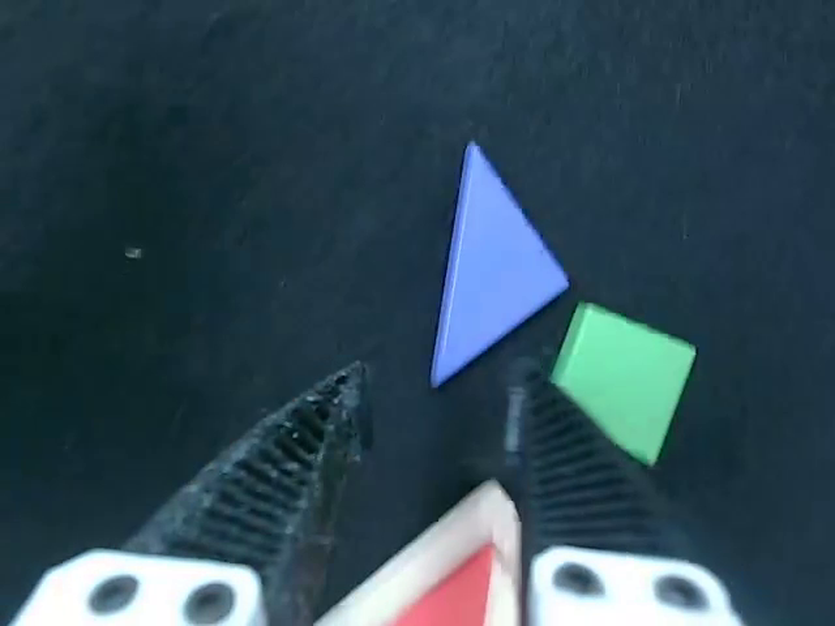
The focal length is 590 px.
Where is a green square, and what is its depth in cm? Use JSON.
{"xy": [626, 378], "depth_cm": 17.7}
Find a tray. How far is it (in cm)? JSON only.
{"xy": [457, 535], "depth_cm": 17.5}
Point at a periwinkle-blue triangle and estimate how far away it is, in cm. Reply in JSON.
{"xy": [496, 274], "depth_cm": 17.7}
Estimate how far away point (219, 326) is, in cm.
16.9
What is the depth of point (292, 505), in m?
0.091
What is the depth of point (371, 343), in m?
0.174
